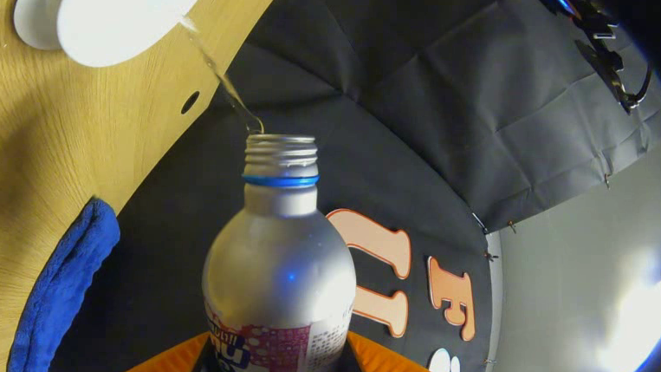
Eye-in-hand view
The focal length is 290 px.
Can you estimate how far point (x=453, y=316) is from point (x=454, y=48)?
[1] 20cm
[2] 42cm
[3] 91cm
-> [3]
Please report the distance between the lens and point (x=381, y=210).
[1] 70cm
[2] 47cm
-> [1]
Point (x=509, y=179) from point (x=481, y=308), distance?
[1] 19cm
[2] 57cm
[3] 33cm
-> [2]
